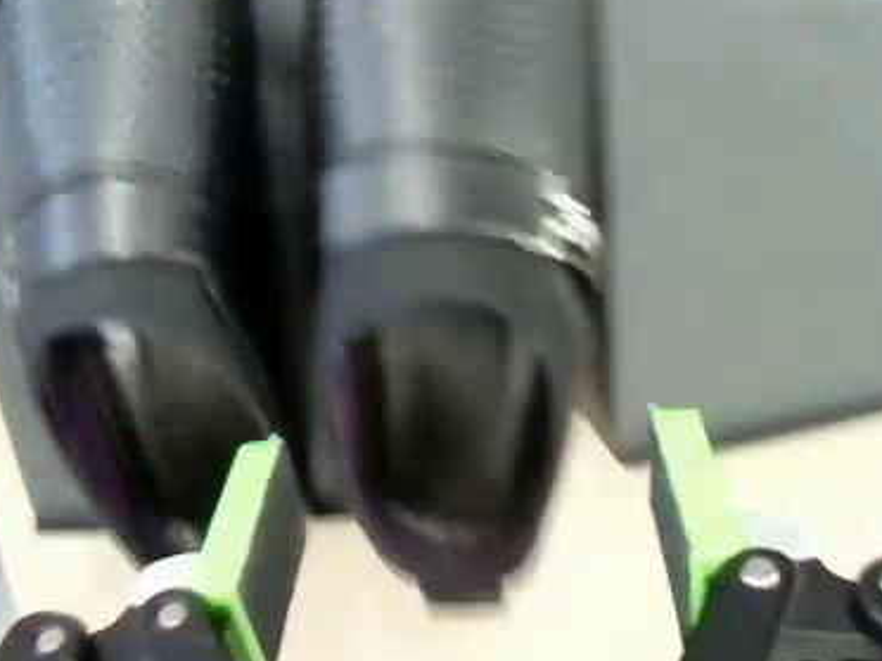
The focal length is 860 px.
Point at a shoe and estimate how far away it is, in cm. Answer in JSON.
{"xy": [461, 238], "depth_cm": 20.4}
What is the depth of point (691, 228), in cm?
31.0
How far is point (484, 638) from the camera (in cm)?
39.2
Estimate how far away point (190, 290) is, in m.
0.20
